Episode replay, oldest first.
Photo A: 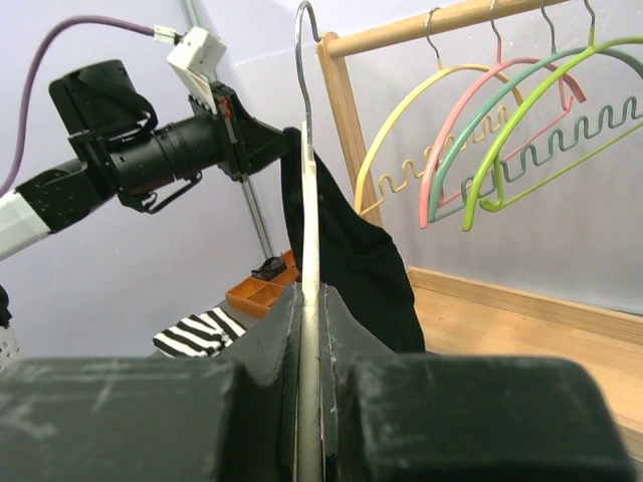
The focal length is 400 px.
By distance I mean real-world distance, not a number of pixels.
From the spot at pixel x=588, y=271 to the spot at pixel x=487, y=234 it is 20 cm.
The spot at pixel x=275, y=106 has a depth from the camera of 104 cm.
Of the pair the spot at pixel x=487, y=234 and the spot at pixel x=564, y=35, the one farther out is the spot at pixel x=487, y=234.
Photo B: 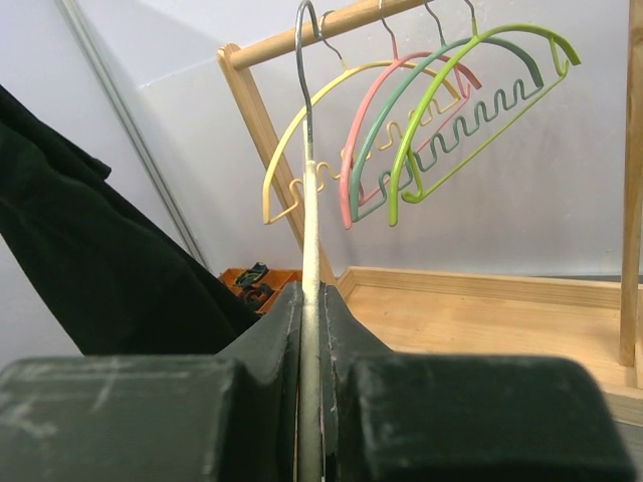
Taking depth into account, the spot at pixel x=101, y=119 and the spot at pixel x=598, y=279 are 119 cm apart.
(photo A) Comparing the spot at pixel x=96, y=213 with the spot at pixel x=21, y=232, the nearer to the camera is the spot at pixel x=21, y=232.
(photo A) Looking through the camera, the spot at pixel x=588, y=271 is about 77 cm away.
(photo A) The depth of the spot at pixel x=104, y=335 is 96 cm.
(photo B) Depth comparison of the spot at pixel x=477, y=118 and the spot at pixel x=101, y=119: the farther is the spot at pixel x=101, y=119.
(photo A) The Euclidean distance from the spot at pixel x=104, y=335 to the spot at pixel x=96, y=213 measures 30 cm.
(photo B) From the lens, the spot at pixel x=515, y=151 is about 72 cm away.
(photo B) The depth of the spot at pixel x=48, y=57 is 91 cm.
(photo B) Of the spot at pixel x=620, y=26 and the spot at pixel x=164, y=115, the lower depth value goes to the spot at pixel x=620, y=26.
